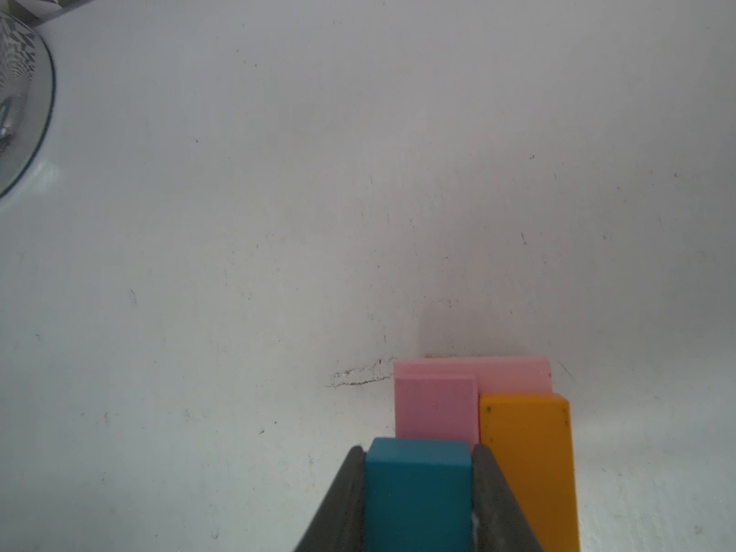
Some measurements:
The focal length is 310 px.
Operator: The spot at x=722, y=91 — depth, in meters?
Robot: 0.124
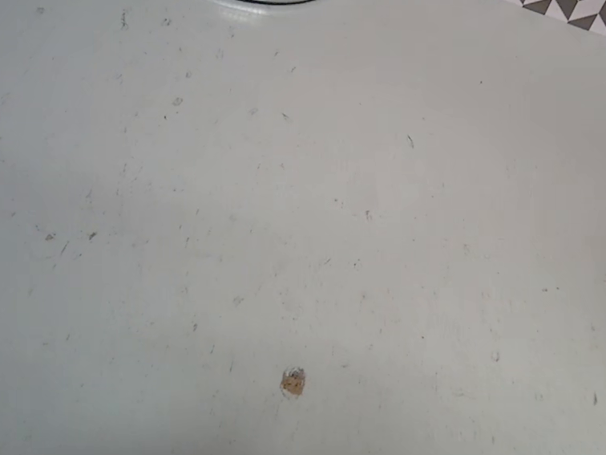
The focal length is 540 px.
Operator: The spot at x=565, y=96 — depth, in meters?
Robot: 0.396
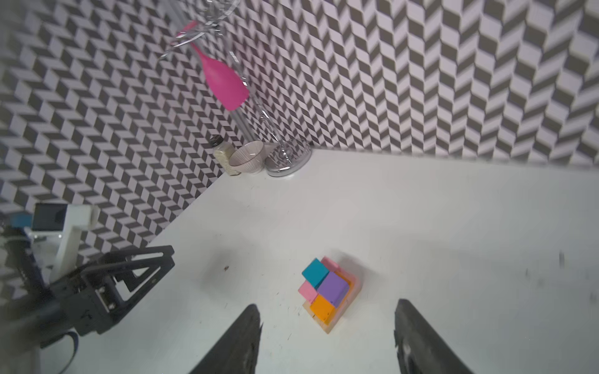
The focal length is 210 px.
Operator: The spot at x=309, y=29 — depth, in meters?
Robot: 0.403
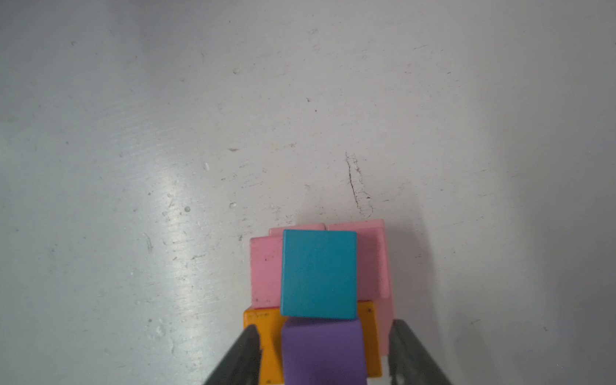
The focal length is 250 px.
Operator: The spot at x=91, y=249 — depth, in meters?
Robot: 0.155
